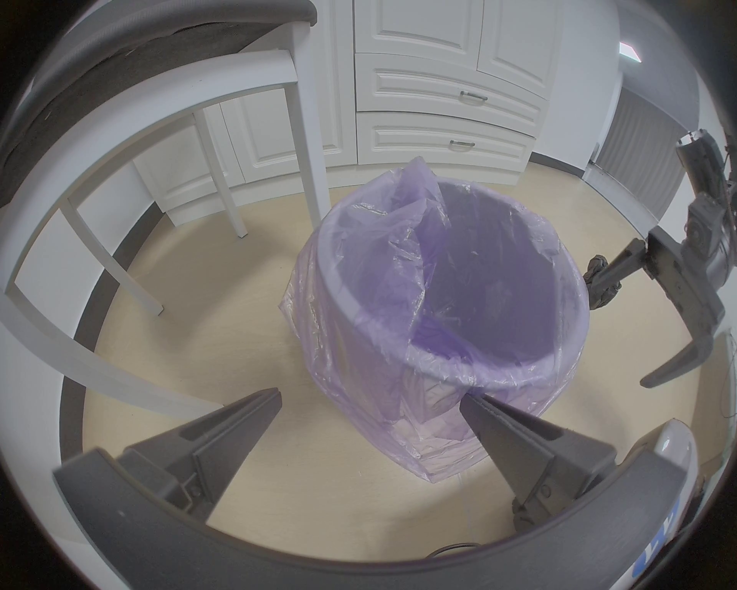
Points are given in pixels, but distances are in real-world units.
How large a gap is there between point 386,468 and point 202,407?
0.280 metres

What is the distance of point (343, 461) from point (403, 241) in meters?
0.302

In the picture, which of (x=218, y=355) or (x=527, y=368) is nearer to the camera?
(x=527, y=368)

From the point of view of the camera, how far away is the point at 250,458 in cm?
22.6

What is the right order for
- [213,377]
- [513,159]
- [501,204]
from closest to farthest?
[501,204] → [213,377] → [513,159]

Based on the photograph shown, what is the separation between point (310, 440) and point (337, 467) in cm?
5.7

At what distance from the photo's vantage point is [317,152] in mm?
206

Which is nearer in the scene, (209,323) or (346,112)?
(209,323)

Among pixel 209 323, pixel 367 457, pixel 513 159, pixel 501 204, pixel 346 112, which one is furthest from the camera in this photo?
pixel 513 159

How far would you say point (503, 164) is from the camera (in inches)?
26.40

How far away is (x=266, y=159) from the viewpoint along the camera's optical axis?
1.746 feet

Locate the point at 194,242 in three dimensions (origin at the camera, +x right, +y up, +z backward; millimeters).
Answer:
(-591, 181, -531)

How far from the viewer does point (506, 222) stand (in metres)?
0.181

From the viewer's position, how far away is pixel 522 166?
0.680 m

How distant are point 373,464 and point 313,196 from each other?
0.384 m

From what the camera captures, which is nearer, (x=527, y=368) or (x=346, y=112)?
(x=527, y=368)

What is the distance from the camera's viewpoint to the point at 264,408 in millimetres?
77

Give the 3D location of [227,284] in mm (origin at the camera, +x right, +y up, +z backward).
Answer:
(-343, 27, -424)

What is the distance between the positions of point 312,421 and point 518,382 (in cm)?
29.0

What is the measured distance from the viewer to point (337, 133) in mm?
522

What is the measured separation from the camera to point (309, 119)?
6.70 inches

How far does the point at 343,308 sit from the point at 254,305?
372mm

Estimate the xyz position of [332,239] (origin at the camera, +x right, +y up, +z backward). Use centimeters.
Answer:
(-2.5, 3.9, -13.6)
